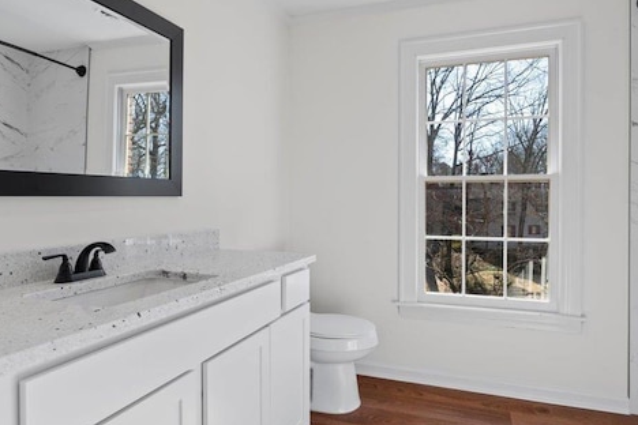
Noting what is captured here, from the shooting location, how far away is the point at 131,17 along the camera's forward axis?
1.69 m

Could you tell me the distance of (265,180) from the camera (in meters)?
2.67

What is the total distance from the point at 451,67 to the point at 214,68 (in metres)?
1.46

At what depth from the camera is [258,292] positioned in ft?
5.20

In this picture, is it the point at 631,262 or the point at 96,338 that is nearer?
the point at 96,338

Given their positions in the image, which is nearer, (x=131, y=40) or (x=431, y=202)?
(x=131, y=40)

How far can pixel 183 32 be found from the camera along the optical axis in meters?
1.96

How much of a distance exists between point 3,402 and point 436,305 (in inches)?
88.6

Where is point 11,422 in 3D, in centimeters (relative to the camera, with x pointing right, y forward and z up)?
(-54, 79, -37)

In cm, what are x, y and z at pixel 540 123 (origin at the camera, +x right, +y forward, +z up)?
(132, 242, 53)

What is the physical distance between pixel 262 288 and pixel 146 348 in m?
0.58

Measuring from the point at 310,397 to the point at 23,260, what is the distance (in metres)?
1.48

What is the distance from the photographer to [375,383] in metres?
2.66

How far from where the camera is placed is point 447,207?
264 cm

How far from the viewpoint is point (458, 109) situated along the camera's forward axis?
2.61 meters

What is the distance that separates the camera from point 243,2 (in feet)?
7.95

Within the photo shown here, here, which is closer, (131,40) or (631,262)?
(131,40)

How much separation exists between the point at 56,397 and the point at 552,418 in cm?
231

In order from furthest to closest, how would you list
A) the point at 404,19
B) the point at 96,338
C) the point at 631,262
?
the point at 404,19, the point at 631,262, the point at 96,338

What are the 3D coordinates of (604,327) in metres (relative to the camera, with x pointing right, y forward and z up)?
(1.57, 2.26, -0.63)

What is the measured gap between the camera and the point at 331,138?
111 inches

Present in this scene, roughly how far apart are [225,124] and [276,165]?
570 millimetres

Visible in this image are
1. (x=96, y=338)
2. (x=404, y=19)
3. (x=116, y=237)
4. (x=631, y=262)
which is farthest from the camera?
(x=404, y=19)
